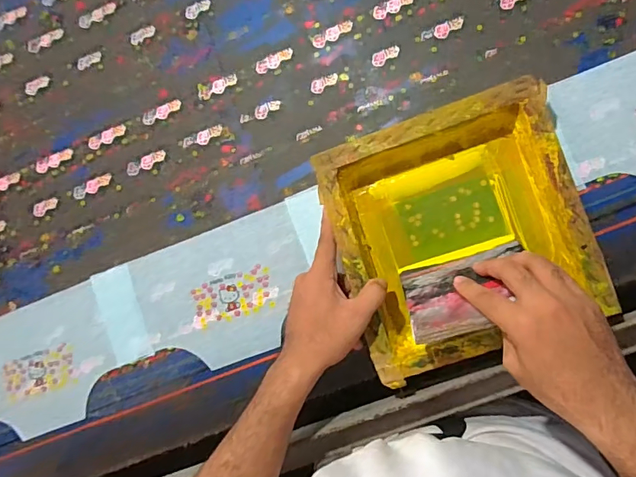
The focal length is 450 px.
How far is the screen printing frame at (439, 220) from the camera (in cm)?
46.7
